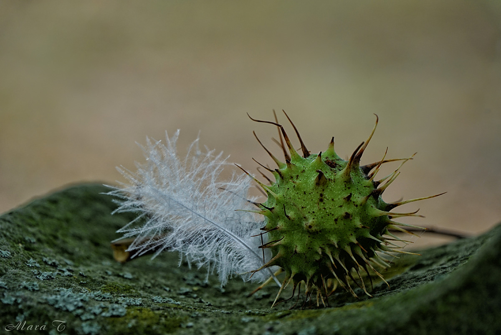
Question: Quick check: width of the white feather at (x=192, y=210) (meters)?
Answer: 0.035m

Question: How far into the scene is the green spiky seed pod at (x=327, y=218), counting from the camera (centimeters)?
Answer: 13.3cm

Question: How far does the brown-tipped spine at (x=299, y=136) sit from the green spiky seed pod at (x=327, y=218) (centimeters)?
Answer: 2.8cm

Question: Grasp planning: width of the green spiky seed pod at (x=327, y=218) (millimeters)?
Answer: 52mm

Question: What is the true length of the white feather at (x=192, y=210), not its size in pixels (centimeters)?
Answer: 5.5cm

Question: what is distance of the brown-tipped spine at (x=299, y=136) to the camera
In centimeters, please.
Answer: 14.9cm

